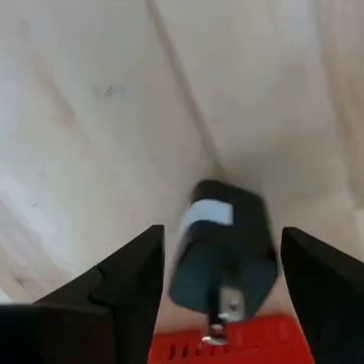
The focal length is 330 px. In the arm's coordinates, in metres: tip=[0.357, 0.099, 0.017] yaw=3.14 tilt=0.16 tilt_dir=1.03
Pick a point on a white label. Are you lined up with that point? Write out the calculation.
White label: at (215, 211)
Spot straight below the gripper: (225, 239)
Error right in the picture ≈ -0.004 m
Error up in the picture ≈ 0.008 m
Picture right, in the arm's axes = (cos(yaw), sin(yaw)) = (cos(3.14), sin(3.14)) = (-1.000, 0.002)
Picture up, in the arm's axes = (-sin(yaw), cos(yaw)) = (-0.002, -1.000)
Move = error right × picture right + error up × picture up = -0.004 × (-1.000, 0.002) + 0.008 × (-0.002, -1.000) = (0.004, -0.008) m
Goal = tip + move = (0.357, 0.099) + (0.004, -0.008) = (0.361, 0.091) m
Length of the move = √(0.004² + (-0.008)²) = 0.009 m
Lined up (within 0.02 m)? 0.009 < 0.02, so yes
